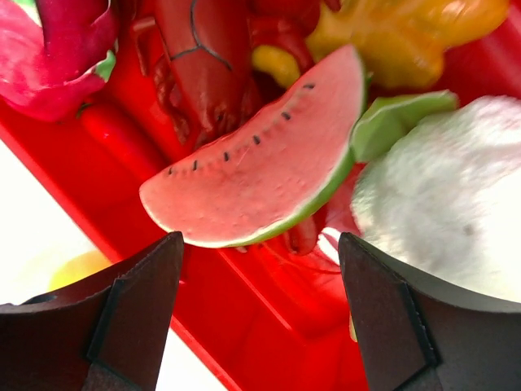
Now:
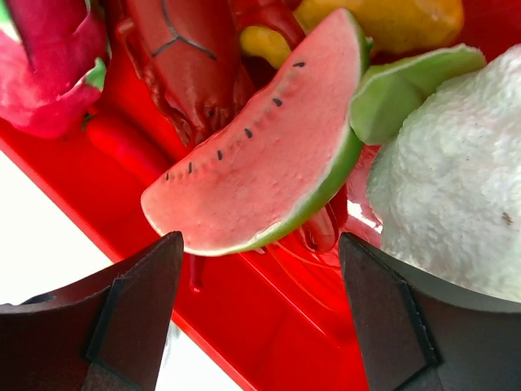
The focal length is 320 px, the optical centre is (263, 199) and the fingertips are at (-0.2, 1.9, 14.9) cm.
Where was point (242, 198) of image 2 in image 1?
[247, 197]
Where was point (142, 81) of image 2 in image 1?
[149, 79]
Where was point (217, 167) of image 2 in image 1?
[223, 167]
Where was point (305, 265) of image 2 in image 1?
[283, 265]
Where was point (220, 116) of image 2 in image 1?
[227, 122]
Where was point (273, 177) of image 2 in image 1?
[278, 181]
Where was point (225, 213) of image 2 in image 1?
[229, 209]
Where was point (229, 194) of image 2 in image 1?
[234, 192]
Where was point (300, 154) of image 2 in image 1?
[304, 163]
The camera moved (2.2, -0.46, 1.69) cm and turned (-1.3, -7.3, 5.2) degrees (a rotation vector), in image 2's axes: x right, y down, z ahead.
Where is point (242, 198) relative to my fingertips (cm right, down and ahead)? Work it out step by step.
Match in image 1: (247, 197)
Lens distortion: small
With the camera's turn undone = (247, 197) rotated by (1.3, 7.3, -5.2) degrees = (287, 189)
Shift in x = 287 - 242 = 45 px
Pixels from centre = 287 - 263 = 24 px
Depth = (focal length * move right - pixels from centre * move ahead) / shift = (320 * 2.2 - 24 * 1.69) / 45 = (704 - 40.56) / 45 = 663.44 / 45 = 14.7 cm
Right of the camera = (x - centre x) * depth / focal length = (242 - 263) * 14.7 / 320 = -1.0 cm
Down from the camera = (y - centre y) * depth / focal length = (198 - 199) * 14.7 / 320 = 0.0 cm
From the fingertips = (right, down, depth) - fingertips = (-1.0, 0.0, 14.7) - (-0.2, 1.9, 14.9) = (-0.8, -1.9, -0.2) cm
If I closed now, would that point be between the fingertips? maybe
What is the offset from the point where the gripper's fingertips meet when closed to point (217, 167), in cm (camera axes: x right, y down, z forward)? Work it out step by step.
Match in image 1: (223, 167)
Lens distortion: small
With the camera's turn undone = (223, 167) rotated by (1.3, 7.3, -5.2) degrees = (261, 162)
Shift in x = 261 - 217 = 44 px
Pixels from centre = 261 - 263 = -2 px
Depth = (focal length * move right - pixels from centre * move ahead) / shift = (320 * 2.2 - (-2) * 1.69) / 44 = (704 - (-3.38)) / 44 = 707.38 / 44 = 16.1 cm
Right of the camera = (x - centre x) * depth / focal length = (217 - 263) * 16.1 / 320 = -2.3 cm
Down from the camera = (y - centre y) * depth / focal length = (167 - 199) * 16.1 / 320 = -1.6 cm
From the fingertips = (right, down, depth) - fingertips = (-2.3, -1.6, 16.1) - (-0.2, 1.9, 14.9) = (-2.1, -3.5, 1.2) cm
If I closed now, would that point be between the fingertips? no
